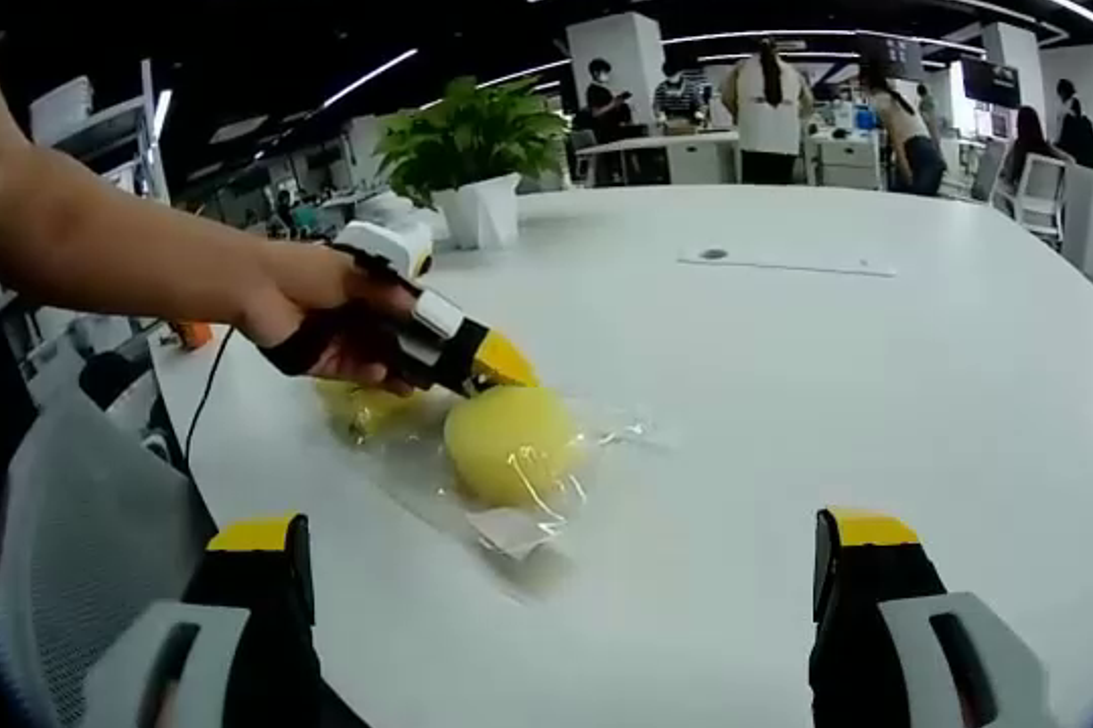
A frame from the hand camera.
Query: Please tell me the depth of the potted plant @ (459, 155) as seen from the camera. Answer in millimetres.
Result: Depth: 700 millimetres.
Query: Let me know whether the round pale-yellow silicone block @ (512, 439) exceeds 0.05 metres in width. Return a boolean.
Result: true
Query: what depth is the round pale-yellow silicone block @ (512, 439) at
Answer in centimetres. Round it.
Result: 23 centimetres, roughly.
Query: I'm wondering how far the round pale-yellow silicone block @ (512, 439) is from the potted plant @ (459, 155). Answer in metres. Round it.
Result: It comes to 0.62 metres.
